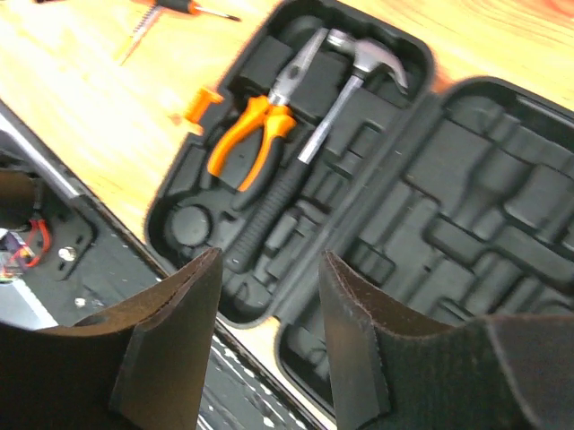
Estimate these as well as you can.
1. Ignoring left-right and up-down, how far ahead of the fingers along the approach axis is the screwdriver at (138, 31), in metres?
0.299m
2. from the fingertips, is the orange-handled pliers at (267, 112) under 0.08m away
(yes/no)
no
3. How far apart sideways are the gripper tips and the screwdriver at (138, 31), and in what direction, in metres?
0.147m left
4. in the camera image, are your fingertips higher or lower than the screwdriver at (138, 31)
lower
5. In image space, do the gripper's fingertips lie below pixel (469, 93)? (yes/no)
yes
